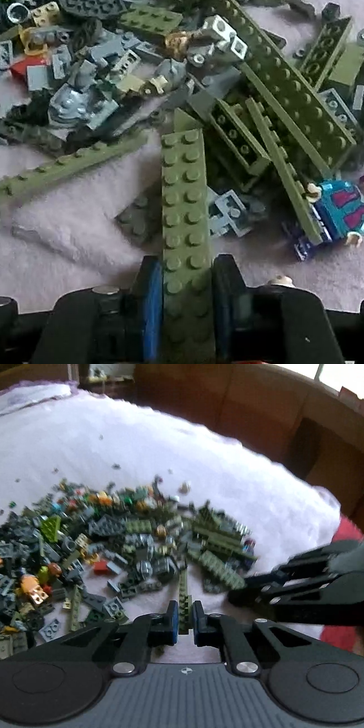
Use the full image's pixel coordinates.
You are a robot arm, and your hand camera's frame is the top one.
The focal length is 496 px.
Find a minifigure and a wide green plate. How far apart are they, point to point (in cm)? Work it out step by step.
Minifigure: pixel (349, 206), depth ≈ 16.5 cm
Wide green plate: pixel (184, 219), depth ≈ 15.8 cm
Difference across the image ≈ 5.7 cm
Depth difference = 16.5 - 15.8 = 0.7 cm
Total distance = sqrt(difference across the image^2 + depth difference^2) = sqrt(5.7^2 + 0.7^2) = 5.7 cm
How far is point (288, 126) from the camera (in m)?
0.186
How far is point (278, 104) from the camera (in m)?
0.194
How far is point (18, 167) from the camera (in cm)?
23.3
